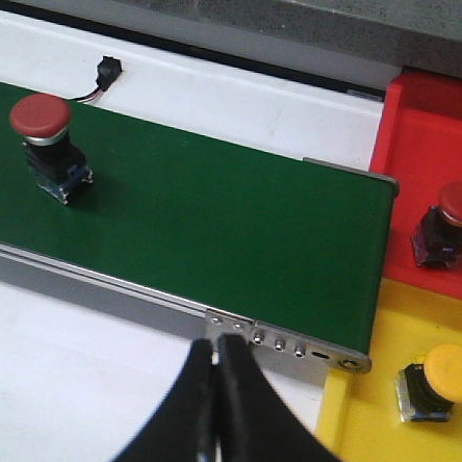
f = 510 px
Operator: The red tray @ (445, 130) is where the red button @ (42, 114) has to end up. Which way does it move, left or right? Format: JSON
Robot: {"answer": "right"}
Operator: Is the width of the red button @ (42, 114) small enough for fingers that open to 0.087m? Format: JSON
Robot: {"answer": true}
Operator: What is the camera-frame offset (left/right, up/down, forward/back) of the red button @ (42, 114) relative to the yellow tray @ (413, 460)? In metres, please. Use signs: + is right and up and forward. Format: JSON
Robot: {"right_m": -0.248, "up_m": 0.232, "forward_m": -0.022}
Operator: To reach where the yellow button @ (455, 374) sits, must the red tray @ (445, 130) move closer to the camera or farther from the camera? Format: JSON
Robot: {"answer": "closer"}
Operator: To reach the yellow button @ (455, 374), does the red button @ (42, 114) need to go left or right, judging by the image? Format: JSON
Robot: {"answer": "right"}
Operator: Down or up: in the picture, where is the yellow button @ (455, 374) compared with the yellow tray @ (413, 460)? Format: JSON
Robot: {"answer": "up"}
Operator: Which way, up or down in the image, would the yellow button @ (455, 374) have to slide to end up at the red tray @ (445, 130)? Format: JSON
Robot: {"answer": "up"}
